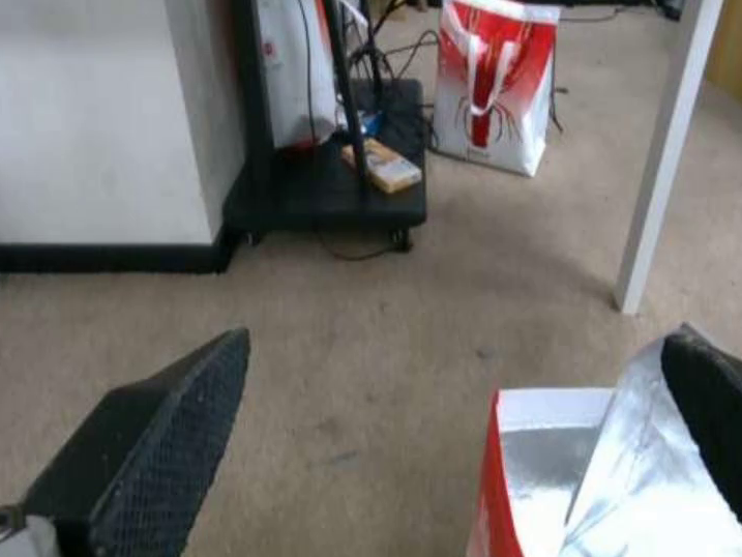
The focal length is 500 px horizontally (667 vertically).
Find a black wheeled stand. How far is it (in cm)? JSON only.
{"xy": [286, 189], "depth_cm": 106.9}
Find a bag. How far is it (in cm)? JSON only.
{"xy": [497, 42], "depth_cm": 119.9}
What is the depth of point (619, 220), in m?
1.171
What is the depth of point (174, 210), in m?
0.944
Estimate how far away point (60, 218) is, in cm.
94.3
